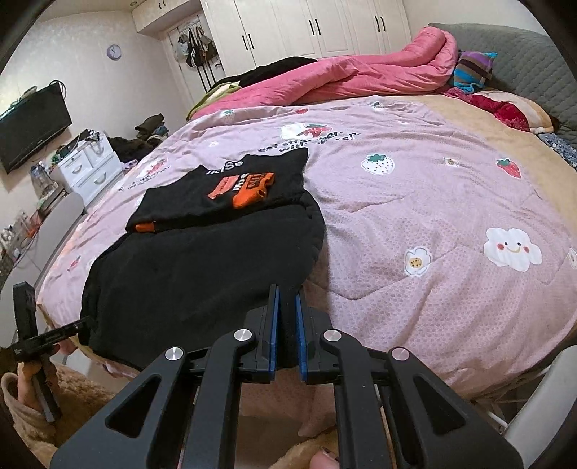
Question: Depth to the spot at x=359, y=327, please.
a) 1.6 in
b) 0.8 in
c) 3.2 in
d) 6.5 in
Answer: d

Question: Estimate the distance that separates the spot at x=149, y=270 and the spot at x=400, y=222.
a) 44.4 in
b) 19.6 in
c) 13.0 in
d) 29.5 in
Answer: c

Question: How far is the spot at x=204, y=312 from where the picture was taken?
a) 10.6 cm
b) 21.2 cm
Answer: b

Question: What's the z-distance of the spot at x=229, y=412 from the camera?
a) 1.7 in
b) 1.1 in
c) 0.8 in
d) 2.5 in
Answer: a

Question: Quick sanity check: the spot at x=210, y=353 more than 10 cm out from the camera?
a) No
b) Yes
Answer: a

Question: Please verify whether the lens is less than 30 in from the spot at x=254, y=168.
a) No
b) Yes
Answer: b

